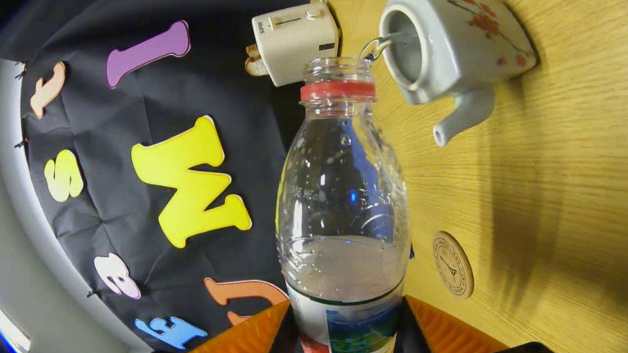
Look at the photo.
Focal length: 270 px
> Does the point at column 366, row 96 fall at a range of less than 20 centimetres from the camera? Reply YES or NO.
YES
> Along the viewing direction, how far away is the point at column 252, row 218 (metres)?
It's about 0.649 metres away.
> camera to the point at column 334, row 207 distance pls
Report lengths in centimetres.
That's 9.0 centimetres.
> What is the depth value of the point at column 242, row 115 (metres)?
It's about 0.610 metres away.
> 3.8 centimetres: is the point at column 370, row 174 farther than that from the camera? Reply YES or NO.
YES
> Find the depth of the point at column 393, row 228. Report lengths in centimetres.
Roughly 9.2 centimetres.
